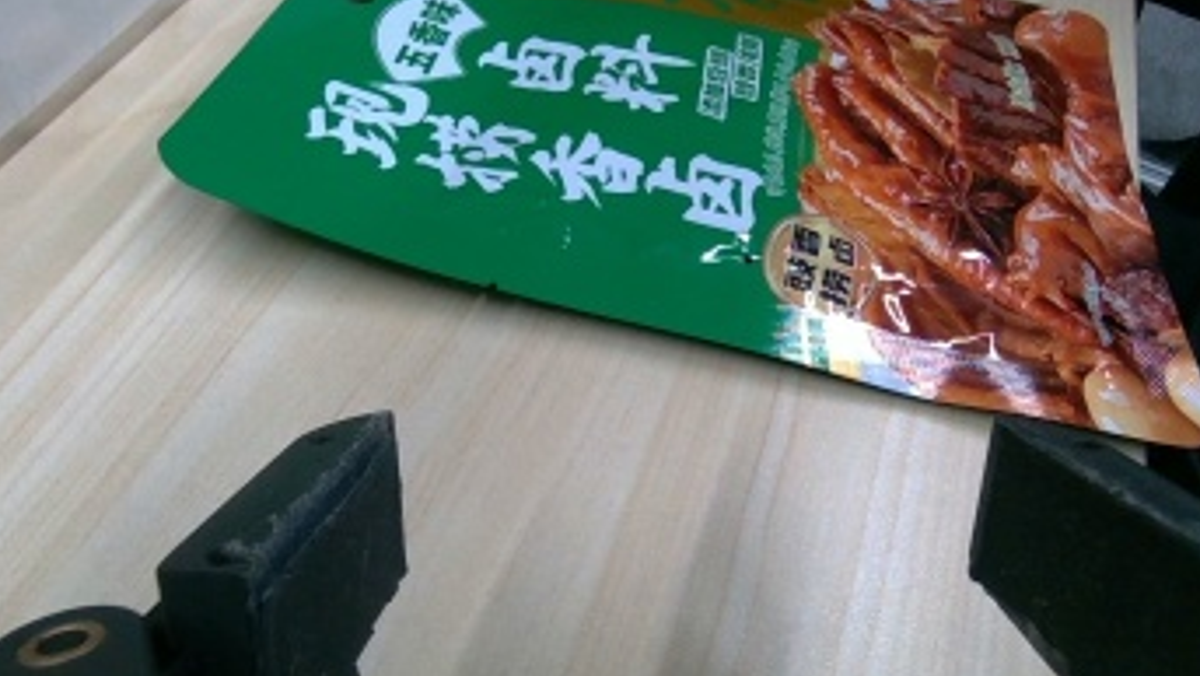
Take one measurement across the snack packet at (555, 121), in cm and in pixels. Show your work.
Actual size ≈ 22.5 cm
Endpoints: (234, 61), (1149, 233)
Size in pixels = √((1149 − 234)² + (233 − 61)²) = 931 px
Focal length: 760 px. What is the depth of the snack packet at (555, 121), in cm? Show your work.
Depth = focal length × actual size / size in pixels = 760 × 22.5 / 931 = 18.4 cm
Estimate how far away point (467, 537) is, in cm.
13.7
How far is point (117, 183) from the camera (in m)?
0.16
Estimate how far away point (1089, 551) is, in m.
0.07
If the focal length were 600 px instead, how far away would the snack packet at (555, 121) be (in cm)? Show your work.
Depth = focal length × actual size / size in pixels = 600 × 22.5 / 931 = 14.5 cm
